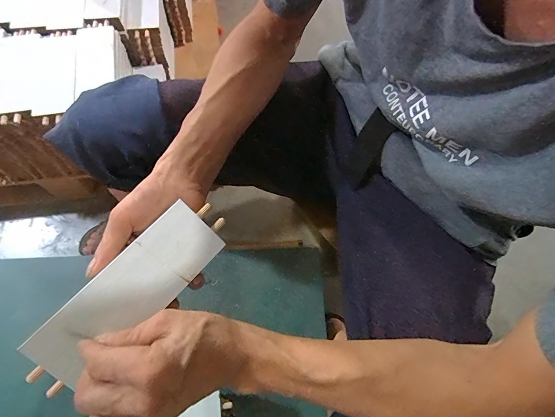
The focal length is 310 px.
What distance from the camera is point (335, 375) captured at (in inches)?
9.82

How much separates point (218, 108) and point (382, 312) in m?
0.288

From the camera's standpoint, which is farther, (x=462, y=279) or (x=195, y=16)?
(x=195, y=16)

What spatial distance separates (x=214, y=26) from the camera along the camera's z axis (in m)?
0.965

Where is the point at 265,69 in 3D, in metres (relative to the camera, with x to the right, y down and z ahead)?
(-0.014, -0.164, 0.367)

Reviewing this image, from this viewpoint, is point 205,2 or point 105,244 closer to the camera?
point 105,244

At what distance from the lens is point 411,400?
0.240 m

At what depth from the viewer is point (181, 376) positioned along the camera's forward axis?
0.732 ft

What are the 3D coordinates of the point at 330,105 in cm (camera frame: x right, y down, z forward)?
(7.2, -14.0, 42.4)

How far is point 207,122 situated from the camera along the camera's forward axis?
1.114ft

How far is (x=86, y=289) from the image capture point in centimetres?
27.4

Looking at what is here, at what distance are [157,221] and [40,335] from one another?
129mm

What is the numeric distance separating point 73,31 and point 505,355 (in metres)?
0.792

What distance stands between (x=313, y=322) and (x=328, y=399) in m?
0.360

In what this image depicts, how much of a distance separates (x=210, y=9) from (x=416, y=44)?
3.025 ft

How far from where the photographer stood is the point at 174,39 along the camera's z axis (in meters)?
0.871

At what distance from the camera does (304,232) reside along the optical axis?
0.823m

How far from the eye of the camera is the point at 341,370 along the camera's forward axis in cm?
25.4

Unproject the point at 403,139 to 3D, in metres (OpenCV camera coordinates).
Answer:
(0.138, -0.076, 0.342)

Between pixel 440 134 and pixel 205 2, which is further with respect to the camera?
pixel 205 2

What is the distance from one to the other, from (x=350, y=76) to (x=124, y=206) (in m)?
0.309

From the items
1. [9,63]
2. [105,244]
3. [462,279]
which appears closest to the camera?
[105,244]

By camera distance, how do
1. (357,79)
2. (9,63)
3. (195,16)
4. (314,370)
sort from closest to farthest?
(314,370) < (357,79) < (9,63) < (195,16)
